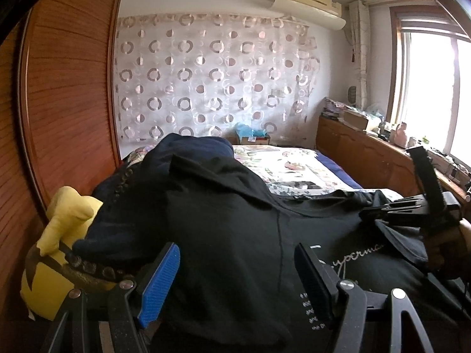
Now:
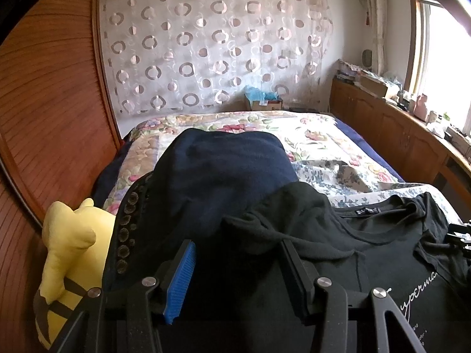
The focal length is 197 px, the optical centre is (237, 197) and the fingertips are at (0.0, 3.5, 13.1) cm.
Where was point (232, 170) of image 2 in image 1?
[187, 149]
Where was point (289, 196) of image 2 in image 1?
[217, 159]
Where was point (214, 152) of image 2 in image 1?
[182, 143]
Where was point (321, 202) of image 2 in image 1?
[245, 170]
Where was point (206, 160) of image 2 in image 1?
[175, 147]
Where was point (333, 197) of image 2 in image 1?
[278, 191]
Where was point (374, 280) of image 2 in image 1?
[301, 237]
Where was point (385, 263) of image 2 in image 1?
[316, 229]
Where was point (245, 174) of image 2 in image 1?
[194, 150]
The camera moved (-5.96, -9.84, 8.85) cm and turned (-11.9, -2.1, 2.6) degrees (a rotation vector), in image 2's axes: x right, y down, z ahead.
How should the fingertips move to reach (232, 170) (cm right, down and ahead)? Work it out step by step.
Match in image 1: (187, 149)
Lens distortion: small
Corrected for the turn = (187, 149) rotated by (11.9, 2.1, -2.6) degrees = (188, 106)
Parallax in y = 106 - 170 = -64 px
Pixels from centre = 106 - 197 = -91 px
Depth = (focal length * move down - pixels from centre * move ahead) / parallax = (197 * (-9.84) - (-91) * 8.85) / (-64) = (-1938.48 - (-805.35)) / (-64) = -1133.13 / (-64) = 17.7 cm
Right of the camera = (x - centre x) * depth / focal length = (232 - 237) * 17.7 / 197 = -0.4 cm
Down from the camera = (y - centre y) * depth / focal length = (170 - 197) * 17.7 / 197 = -2.4 cm
From the fingertips = (right, down, depth) - fingertips = (-0.4, -2.4, 17.7) - (0.0, 3.5, 13.1) = (-0.4, -5.9, 4.6) cm
Between the fingers? no
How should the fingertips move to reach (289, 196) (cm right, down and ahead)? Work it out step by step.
Match in image 1: (217, 159)
Lens distortion: small
Corrected for the turn = (217, 159) rotated by (11.9, 2.1, -2.6) degrees = (220, 115)
Parallax in y = 115 - 196 = -81 px
Pixels from centre = 115 - 197 = -82 px
Depth = (focal length * move down - pixels from centre * move ahead) / parallax = (197 * (-9.84) - (-82) * 8.85) / (-81) = (-1938.48 - (-725.7)) / (-81) = -1212.78 / (-81) = 15.0 cm
Right of the camera: about 4.1 cm
Down from the camera: about -0.1 cm
From the fingertips = (right, down, depth) - fingertips = (4.1, -0.1, 15.0) - (0.0, 3.5, 13.1) = (4.1, -3.6, 1.9) cm
Between the fingers? no
